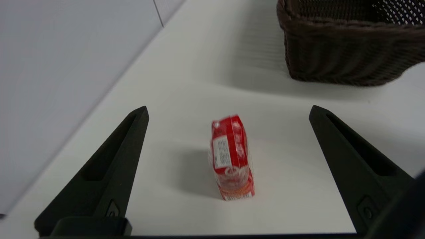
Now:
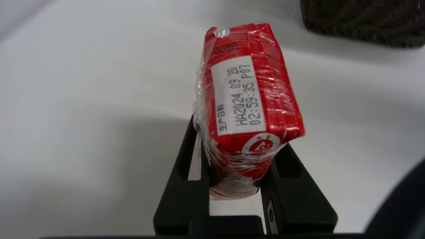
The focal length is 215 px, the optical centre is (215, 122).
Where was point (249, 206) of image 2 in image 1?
[242, 204]
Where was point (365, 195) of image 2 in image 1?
[321, 197]
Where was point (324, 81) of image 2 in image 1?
[301, 117]
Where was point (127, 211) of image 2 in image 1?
[170, 206]
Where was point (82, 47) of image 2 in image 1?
[141, 104]
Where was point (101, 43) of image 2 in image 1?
[152, 100]
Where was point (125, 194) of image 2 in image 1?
[168, 196]
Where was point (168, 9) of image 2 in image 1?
[194, 71]
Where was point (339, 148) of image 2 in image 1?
[307, 166]
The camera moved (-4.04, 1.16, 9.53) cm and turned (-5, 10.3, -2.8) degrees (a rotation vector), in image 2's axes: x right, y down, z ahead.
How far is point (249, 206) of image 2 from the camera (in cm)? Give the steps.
Same point in image 1: (242, 204)
Lens distortion: small
With the camera's turn undone = (242, 204) rotated by (5, -10.3, 2.8) degrees = (200, 183)
Shift in x = 200 - 249 = -49 px
Pixels from centre = 200 - 215 = -15 px
Depth = (focal length × move right - pixels from centre × move ahead) / shift = (215 × (-4.04) - (-15) × 9.53) / (-49) = (-868.6 - (-142.95)) / (-49) = -725.65 / (-49) = 14.8 cm
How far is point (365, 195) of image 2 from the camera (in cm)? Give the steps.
Same point in image 1: (321, 197)
Lens distortion: small
With the camera's turn undone = (321, 197) rotated by (5, -10.3, 2.8) degrees = (271, 176)
Shift in x = 271 - 365 = -94 px
Pixels from centre = 271 - 215 = 56 px
Depth = (focal length × move right - pixels from centre × move ahead) / shift = (215 × (-4.04) - 56 × 9.53) / (-94) = (-868.6 - 533.68) / (-94) = -1402.28 / (-94) = 14.9 cm
